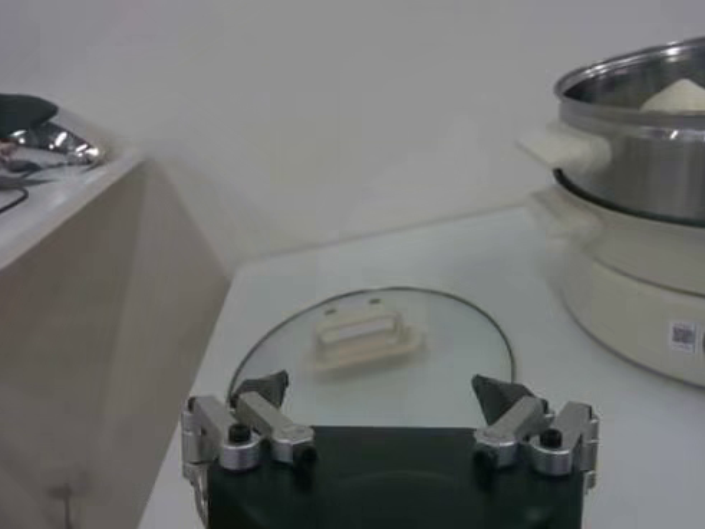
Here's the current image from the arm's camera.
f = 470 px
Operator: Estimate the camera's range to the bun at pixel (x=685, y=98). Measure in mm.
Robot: 411 millimeters or so.
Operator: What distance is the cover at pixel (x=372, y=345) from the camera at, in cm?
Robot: Somewhere near 45.0 centimeters.
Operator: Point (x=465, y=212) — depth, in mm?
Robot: 721 millimeters or so.
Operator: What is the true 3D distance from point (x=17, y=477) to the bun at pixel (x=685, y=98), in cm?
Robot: approx 125.4 centimeters
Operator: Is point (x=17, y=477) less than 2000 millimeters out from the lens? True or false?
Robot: True
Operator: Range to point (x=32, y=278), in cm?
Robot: The camera is 75.6 centimeters from point (x=32, y=278).
